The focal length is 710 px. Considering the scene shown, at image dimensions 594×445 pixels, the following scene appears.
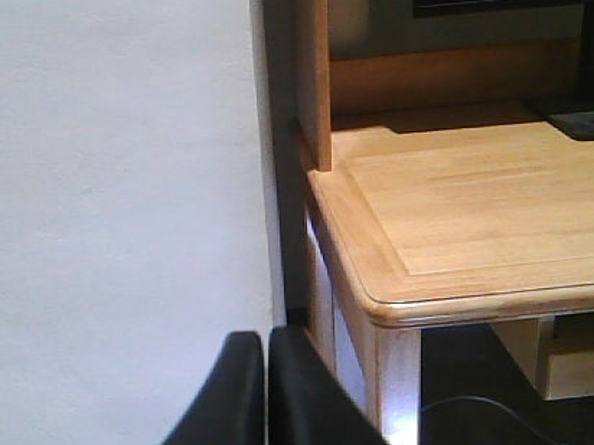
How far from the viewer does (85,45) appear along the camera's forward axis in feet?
2.342

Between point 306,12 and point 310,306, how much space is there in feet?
1.293

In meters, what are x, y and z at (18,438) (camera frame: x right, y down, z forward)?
(-0.351, 0.272, 0.899)

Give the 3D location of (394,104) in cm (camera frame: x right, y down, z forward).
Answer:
(13.8, -16.8, 101.7)

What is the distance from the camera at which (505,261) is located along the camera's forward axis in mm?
599

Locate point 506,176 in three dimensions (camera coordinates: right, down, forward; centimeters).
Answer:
(22.0, -4.9, 76.6)

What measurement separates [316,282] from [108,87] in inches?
13.81

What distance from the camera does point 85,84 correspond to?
730 millimetres

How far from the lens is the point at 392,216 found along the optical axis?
2.259 ft

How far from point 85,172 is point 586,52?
663 millimetres

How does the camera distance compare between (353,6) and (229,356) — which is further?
(353,6)

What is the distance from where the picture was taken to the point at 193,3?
711mm

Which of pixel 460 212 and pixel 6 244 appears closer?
pixel 460 212

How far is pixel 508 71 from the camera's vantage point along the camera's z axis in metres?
1.020

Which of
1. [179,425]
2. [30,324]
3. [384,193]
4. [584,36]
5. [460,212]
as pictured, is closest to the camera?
[179,425]

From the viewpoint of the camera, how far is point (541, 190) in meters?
0.724

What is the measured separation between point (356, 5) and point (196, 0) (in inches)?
14.46

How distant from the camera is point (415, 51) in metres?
0.998

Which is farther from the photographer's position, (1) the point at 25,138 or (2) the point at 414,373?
(1) the point at 25,138

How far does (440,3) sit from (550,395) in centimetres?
47.5

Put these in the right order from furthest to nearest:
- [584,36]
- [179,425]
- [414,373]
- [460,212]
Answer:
1. [584,36]
2. [460,212]
3. [414,373]
4. [179,425]

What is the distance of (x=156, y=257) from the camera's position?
82.2 centimetres

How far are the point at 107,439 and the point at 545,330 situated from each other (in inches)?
22.94
